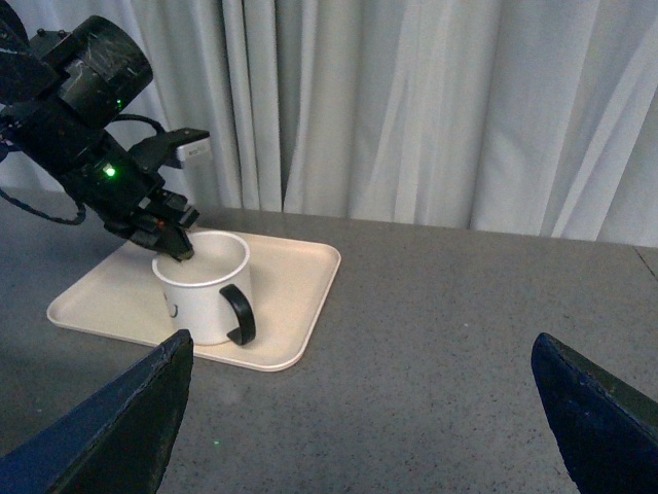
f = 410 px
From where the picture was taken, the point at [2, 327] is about 45 cm away.
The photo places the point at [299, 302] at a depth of 48 cm.
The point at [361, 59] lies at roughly 52 cm from the camera.
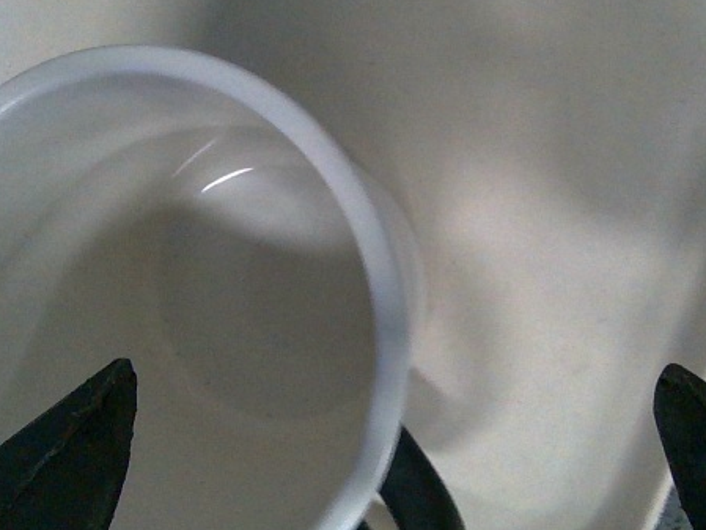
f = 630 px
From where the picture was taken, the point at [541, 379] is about 16 cm away.
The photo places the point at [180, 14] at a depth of 18 cm.
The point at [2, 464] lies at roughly 7 cm from the camera.
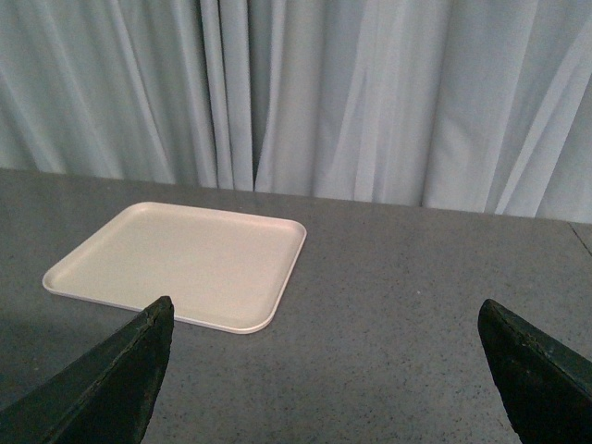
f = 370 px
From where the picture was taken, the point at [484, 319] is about 10 cm away.
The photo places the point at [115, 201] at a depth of 67 cm.
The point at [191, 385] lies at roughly 35 cm from the camera.
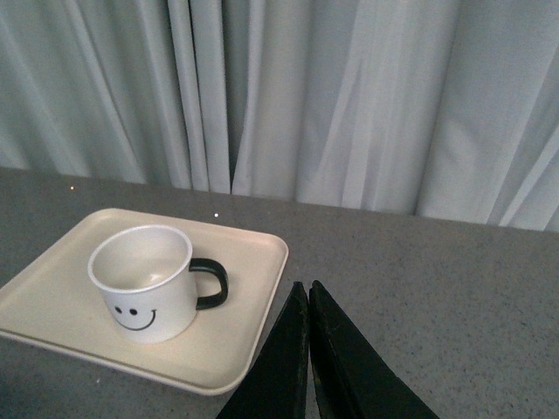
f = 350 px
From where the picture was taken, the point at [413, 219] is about 53 cm away.
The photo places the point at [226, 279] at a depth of 35 cm.
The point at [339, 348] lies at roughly 7 cm from the camera.
